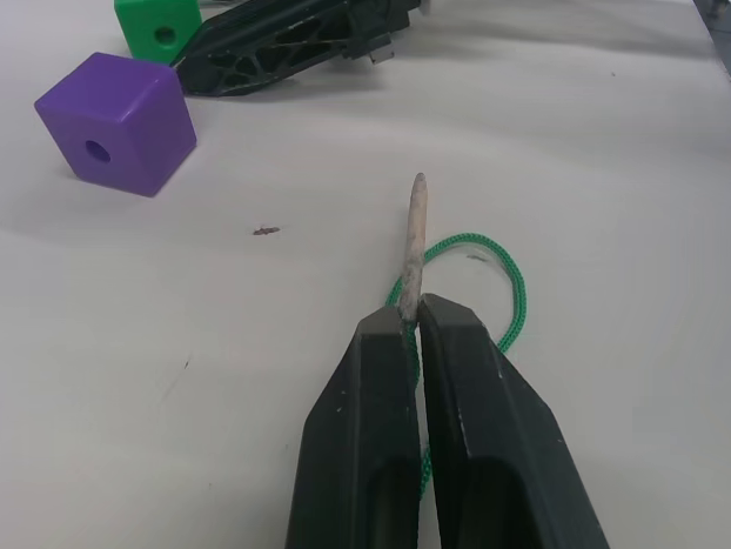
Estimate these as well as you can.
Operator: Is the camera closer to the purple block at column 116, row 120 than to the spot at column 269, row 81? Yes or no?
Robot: yes
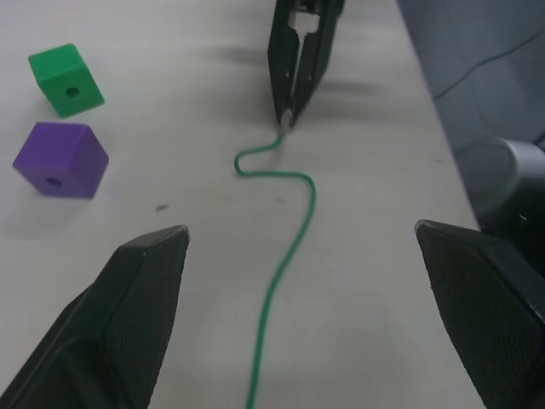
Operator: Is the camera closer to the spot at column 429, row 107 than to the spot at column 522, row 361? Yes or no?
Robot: no
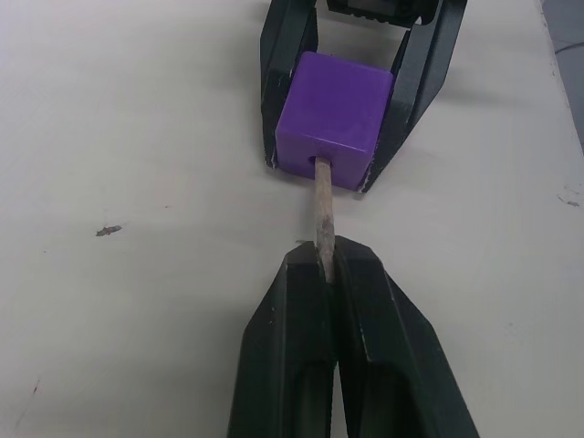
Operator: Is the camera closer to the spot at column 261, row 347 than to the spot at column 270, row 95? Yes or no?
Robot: yes
